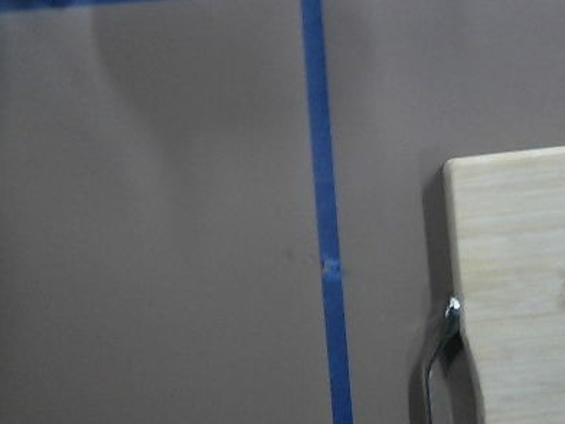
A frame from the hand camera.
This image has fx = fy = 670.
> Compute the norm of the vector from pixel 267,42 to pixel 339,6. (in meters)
It comes to 0.037 m.
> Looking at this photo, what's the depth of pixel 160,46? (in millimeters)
Roughly 310 mm from the viewpoint.
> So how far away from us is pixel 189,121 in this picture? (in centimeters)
About 31.3 cm from the camera.
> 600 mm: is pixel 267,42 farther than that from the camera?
no
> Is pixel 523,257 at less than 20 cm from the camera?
no
